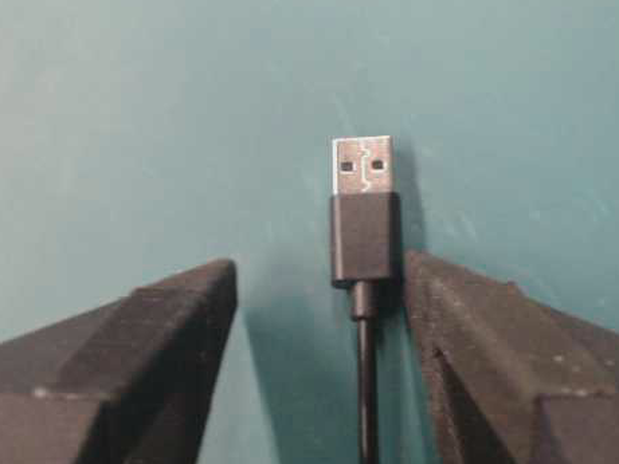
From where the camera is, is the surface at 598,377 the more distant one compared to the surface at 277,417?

No

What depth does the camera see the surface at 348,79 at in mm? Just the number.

163

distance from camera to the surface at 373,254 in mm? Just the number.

161

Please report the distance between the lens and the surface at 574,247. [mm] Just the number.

148

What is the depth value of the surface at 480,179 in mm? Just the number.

154

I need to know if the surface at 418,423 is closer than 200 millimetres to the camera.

Yes

